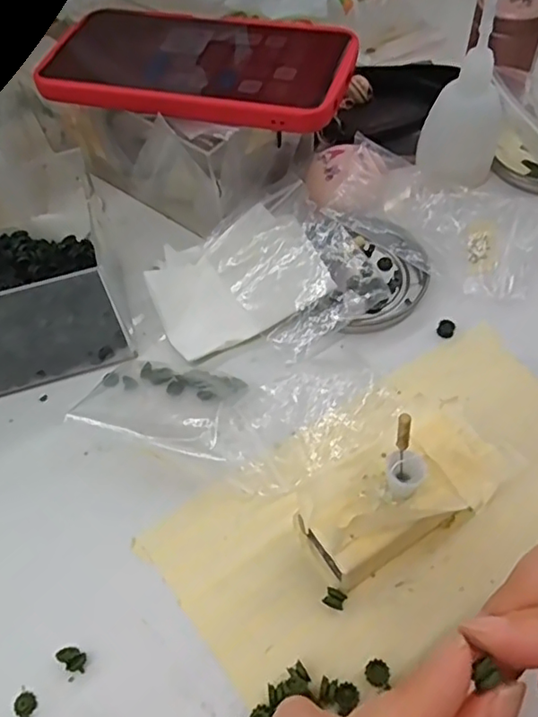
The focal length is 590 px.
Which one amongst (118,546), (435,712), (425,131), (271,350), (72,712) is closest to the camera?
(435,712)

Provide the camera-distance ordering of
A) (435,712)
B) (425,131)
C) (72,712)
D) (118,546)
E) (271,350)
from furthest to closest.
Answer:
(425,131), (271,350), (118,546), (72,712), (435,712)

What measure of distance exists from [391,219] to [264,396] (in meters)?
0.132

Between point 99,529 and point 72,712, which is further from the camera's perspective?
point 99,529

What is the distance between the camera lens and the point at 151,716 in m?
0.220

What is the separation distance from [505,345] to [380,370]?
0.212 ft

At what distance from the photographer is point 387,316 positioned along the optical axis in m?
0.315

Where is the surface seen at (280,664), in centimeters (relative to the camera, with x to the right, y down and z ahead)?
(0.4, 11.8, 22.6)

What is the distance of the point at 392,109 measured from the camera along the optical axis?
387 millimetres

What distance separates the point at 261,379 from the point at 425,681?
174 millimetres

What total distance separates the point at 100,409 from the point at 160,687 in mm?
129

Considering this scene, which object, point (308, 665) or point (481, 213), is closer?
point (308, 665)

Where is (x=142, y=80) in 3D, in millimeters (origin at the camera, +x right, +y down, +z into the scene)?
(-67, -147, 312)

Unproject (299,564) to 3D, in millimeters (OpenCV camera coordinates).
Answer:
(13, 87, 247)

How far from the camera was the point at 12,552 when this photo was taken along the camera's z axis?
0.258 metres

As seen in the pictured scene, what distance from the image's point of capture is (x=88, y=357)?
1.023 feet

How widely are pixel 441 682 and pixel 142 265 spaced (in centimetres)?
26.7

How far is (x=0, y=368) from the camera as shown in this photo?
28.7cm

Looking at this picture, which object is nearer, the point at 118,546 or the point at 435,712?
the point at 435,712

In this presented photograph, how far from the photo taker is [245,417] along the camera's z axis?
283mm

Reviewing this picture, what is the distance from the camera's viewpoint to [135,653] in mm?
232

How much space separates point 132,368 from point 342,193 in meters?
0.156

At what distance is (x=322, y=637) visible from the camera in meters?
0.230
